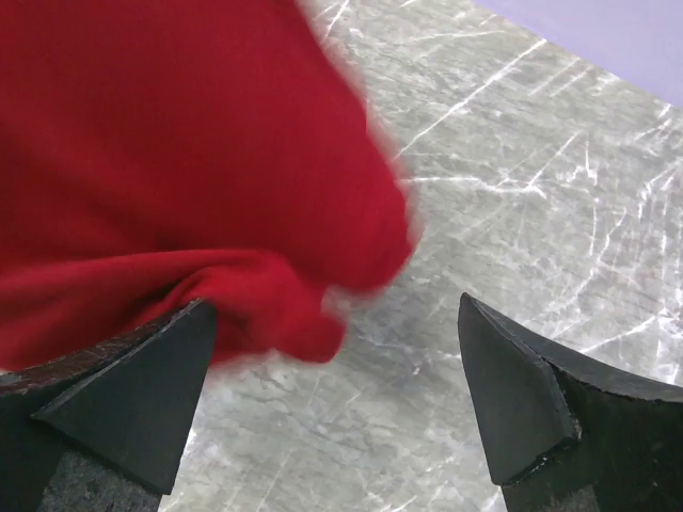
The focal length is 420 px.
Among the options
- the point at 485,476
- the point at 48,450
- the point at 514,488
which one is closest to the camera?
the point at 48,450

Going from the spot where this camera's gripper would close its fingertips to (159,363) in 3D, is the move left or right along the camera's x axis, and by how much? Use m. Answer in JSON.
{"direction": "left", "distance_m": 0.043}

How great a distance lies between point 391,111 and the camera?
46.1 cm

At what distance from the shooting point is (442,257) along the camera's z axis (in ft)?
1.34

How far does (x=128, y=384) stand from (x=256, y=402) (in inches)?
11.31

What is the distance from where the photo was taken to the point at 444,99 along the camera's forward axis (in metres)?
0.47

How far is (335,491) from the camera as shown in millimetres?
340

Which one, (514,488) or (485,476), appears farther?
(485,476)

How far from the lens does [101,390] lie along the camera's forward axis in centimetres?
8.2

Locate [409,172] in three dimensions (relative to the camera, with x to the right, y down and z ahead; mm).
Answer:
(62, -85, 438)

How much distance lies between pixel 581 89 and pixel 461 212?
224 millimetres

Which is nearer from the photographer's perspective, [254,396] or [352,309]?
[254,396]

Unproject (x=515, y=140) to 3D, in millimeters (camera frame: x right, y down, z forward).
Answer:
(182, -124, 457)

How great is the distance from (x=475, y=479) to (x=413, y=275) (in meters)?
0.18

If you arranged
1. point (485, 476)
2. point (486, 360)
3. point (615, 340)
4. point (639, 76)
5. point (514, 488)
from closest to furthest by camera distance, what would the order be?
1. point (514, 488)
2. point (486, 360)
3. point (485, 476)
4. point (615, 340)
5. point (639, 76)

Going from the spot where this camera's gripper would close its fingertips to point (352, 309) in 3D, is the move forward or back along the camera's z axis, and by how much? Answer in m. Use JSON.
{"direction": "forward", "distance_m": 0.240}

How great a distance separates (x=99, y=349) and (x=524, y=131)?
1.542ft

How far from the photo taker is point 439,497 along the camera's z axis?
34.2 centimetres

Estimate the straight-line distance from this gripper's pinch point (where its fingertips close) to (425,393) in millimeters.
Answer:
253

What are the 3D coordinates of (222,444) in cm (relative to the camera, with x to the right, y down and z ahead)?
(-10.6, 15.9, 34.8)

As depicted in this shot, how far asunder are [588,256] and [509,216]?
0.285 feet

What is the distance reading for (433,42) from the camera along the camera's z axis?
49.6cm

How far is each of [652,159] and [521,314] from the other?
24.3cm

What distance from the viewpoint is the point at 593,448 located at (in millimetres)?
66

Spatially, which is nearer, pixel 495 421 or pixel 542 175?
pixel 495 421

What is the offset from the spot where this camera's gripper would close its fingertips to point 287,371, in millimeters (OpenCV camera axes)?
(-49, 85, 220)

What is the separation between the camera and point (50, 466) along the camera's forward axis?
69 millimetres
